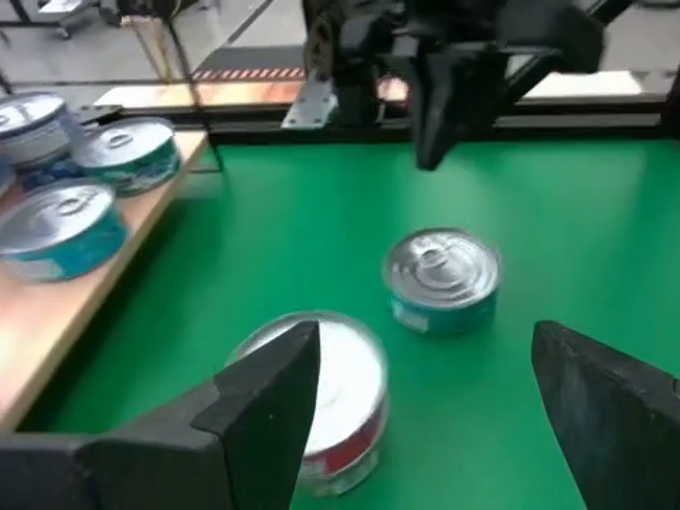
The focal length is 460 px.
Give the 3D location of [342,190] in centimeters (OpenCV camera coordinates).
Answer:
(0.4, -6.5, 46.8)

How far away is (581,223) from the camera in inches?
15.17

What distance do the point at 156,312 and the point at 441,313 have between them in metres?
0.23

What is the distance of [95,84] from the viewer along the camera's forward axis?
2974 mm

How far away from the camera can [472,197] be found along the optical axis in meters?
0.43

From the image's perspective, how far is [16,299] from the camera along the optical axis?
34.6cm

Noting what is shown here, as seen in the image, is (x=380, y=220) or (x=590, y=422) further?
(x=380, y=220)

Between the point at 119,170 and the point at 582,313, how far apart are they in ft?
1.28

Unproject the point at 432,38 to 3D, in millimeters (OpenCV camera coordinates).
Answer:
(60, -138, 289)

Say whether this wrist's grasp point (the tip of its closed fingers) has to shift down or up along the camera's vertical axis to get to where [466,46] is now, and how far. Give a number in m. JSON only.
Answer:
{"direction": "up", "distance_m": 0.149}

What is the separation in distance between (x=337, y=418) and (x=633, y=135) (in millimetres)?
452

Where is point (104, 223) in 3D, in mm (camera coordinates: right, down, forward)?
(-172, -23, 355)

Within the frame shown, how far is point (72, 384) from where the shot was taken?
34.2cm

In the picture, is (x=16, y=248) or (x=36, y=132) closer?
(x=16, y=248)

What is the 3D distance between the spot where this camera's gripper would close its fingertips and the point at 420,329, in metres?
0.22

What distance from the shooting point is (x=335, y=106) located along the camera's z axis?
0.56 m

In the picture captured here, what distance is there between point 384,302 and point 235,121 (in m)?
0.35

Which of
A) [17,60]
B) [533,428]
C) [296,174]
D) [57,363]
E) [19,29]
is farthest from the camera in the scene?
[19,29]

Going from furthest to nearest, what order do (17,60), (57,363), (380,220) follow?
(17,60) > (380,220) > (57,363)

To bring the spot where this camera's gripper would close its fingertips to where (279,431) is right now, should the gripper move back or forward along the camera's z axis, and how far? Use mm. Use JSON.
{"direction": "back", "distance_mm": 30}

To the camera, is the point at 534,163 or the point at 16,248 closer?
the point at 16,248

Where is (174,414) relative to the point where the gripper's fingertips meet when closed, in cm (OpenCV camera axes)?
(-4.4, 0.2, -4.3)

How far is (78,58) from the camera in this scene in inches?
132.83

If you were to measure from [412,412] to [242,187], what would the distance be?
0.31 metres

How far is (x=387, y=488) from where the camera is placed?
255mm

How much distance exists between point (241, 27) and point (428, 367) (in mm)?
3408

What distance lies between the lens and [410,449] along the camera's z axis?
269 mm
